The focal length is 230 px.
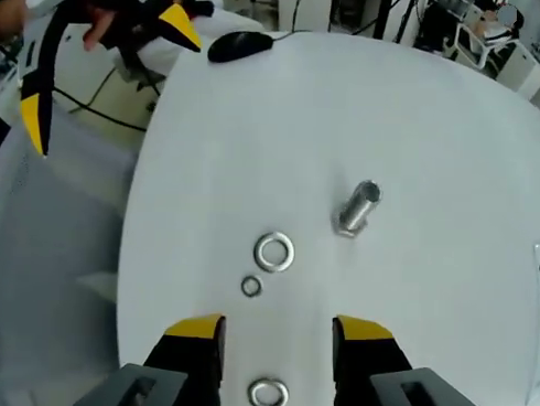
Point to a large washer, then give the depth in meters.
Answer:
(273, 250), 0.200 meters

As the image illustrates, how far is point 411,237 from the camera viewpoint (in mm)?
198

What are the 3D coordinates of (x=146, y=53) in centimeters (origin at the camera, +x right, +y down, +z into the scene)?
(-49.6, -61.5, 70.8)

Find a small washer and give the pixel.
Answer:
[251,286]

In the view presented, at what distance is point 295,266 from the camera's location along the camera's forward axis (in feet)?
0.64

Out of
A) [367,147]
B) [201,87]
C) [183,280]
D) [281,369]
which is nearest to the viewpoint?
[281,369]

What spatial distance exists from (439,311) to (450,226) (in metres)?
0.09

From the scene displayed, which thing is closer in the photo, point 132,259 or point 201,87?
point 132,259

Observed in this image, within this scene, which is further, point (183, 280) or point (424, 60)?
point (424, 60)

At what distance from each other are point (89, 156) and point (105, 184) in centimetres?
3.9

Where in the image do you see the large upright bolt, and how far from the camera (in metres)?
[357,207], 0.161 metres

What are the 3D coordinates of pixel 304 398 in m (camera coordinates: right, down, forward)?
(0.030, 0.164, 0.145)

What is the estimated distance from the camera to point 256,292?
0.18 m

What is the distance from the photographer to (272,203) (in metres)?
0.22

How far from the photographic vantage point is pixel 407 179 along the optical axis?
0.22 meters

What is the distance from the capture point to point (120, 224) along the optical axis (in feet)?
0.76

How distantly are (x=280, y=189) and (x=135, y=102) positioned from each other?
1679 mm

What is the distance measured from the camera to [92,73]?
4.765 feet

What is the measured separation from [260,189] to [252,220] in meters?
0.03

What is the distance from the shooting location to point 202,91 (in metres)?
0.29
